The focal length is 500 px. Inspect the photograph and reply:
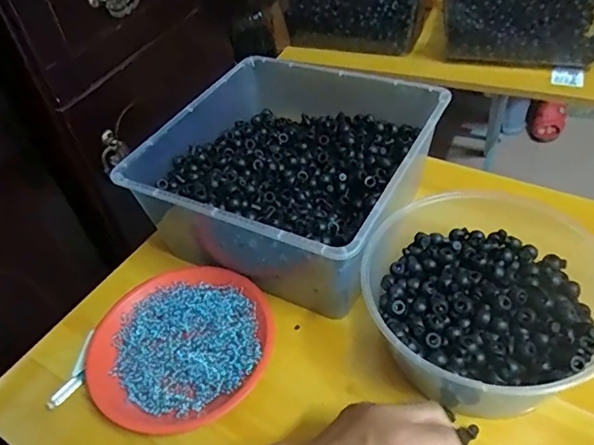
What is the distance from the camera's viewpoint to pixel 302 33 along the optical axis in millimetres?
1064

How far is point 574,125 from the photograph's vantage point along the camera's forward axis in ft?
5.558

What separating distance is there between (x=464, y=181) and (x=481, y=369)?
0.884ft

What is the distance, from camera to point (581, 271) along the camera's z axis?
50.1 cm

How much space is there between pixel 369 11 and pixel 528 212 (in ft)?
2.156

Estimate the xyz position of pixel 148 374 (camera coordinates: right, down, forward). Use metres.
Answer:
(-0.155, 0.158, 0.525)

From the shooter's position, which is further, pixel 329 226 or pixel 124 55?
pixel 124 55

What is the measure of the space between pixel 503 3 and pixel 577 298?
76.2cm

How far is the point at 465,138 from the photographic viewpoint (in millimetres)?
1627

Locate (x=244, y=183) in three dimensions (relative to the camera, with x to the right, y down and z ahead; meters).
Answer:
(-0.065, -0.048, 0.624)

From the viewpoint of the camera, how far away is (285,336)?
557 mm

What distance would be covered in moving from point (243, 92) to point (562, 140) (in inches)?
51.66

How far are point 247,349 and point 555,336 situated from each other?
29.7 centimetres

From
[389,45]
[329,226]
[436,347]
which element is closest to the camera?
[436,347]

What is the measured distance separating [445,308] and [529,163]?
132.9cm

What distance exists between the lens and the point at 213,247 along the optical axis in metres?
0.604

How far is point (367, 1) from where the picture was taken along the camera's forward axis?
105.4cm

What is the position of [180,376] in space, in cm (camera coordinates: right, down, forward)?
(-12.1, 15.8, 52.0)

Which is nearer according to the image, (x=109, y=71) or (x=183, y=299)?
(x=183, y=299)

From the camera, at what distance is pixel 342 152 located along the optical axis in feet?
2.182

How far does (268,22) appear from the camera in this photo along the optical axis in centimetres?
204.6

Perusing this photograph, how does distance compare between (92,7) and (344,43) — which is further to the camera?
(344,43)

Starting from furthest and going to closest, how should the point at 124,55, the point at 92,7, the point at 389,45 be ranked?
the point at 389,45 > the point at 124,55 > the point at 92,7
